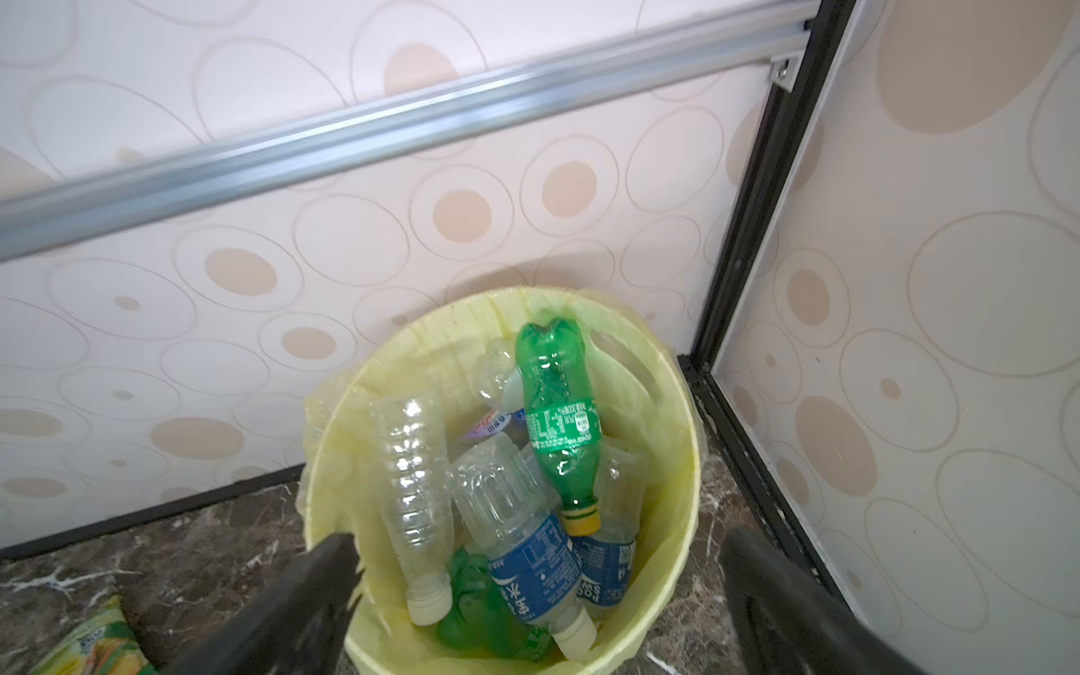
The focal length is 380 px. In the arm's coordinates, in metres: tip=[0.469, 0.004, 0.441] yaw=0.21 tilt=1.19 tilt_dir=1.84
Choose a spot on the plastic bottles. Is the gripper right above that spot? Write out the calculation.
Plastic bottles: at (527, 527)
Where the gripper would land: (584, 637)
Error right in the picture ≈ -0.035 m
Error up in the picture ≈ 0.060 m
Picture right, in the arm's axes = (cos(yaw), sin(yaw)) = (cos(0.21), sin(0.21)) = (0.978, 0.208)
Picture up, in the arm's axes = (-sin(yaw), cos(yaw)) = (-0.208, 0.978)
Move = error right * picture right + error up * picture up = -0.035 * (0.978, 0.208) + 0.060 * (-0.208, 0.978) = (-0.047, 0.051) m
Target = tip + move = (0.469, 0.004) + (-0.047, 0.051) = (0.422, 0.055) m
Distance to move = sqrt((-0.047)^2 + 0.051^2) = 0.069 m
Lined up (within 0.02 m)? 0.069 >= 0.02, so no
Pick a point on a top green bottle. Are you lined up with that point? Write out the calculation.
Top green bottle: at (558, 420)
Where the gripper would land: (584, 637)
Error right in the picture ≈ -0.005 m
Error up in the picture ≈ 0.121 m
Picture right, in the arm's axes = (cos(yaw), sin(yaw)) = (cos(0.21), sin(0.21)) = (0.978, 0.208)
Picture up, in the arm's axes = (-sin(yaw), cos(yaw)) = (-0.208, 0.978)
Move = error right * picture right + error up * picture up = -0.005 * (0.978, 0.208) + 0.121 * (-0.208, 0.978) = (-0.030, 0.117) m
Target = tip + move = (0.469, 0.004) + (-0.030, 0.117) = (0.439, 0.121) m
Distance to move = sqrt((-0.030)^2 + 0.117^2) = 0.121 m
Lined up (within 0.02 m)? 0.121 >= 0.02, so no
